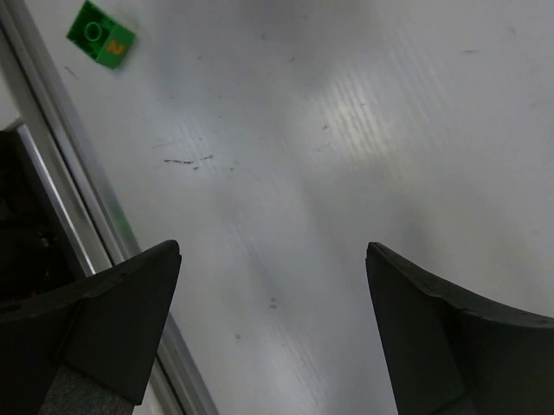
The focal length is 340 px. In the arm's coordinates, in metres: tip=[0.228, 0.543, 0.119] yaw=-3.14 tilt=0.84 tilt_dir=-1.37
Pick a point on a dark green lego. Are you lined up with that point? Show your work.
Dark green lego: at (95, 32)
Spot straight below the gripper: (305, 224)
Offset right in the picture ≈ -0.152 m
Offset up in the picture ≈ 0.138 m
Picture right, in the arm's axes = (cos(yaw), sin(yaw)) = (cos(-3.14), sin(-3.14)) = (-1.000, -0.002)
Picture up, in the arm's axes = (-sin(yaw), cos(yaw)) = (0.002, -1.000)
Move = offset right · picture right + offset up · picture up = -0.152 · (-1.000, -0.002) + 0.138 · (0.002, -1.000) = (0.152, -0.138) m
New position = tip + move = (0.228, 0.543) + (0.152, -0.138) = (0.380, 0.405) m
Distance to move = √(0.152² + (-0.138)²) = 0.205 m
Lined up (within 0.02 m)? 0.205 ≥ 0.02, so no
